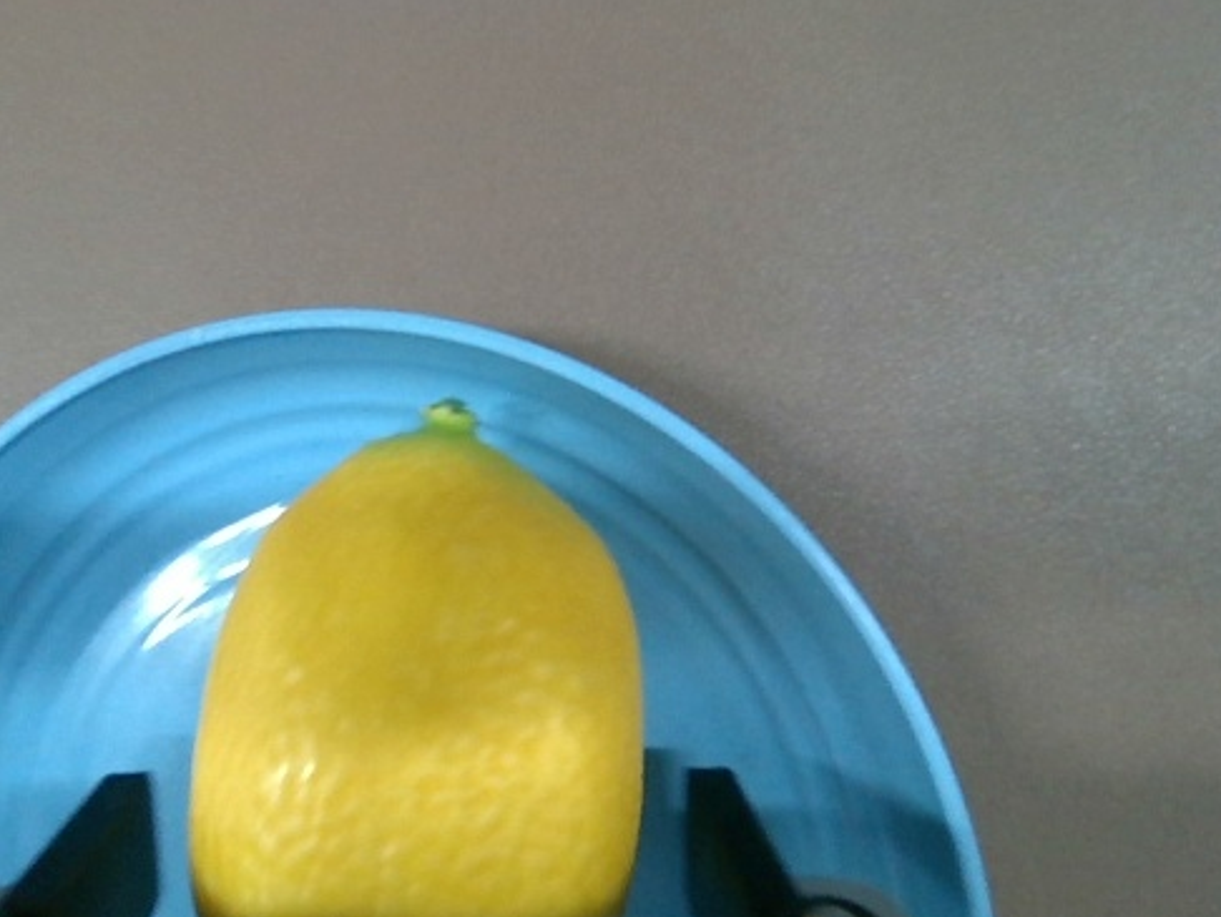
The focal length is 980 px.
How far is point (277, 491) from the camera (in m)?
0.171
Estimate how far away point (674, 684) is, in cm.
15.8
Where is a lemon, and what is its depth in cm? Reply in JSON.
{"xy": [423, 719], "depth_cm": 11.3}
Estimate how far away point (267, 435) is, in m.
0.168
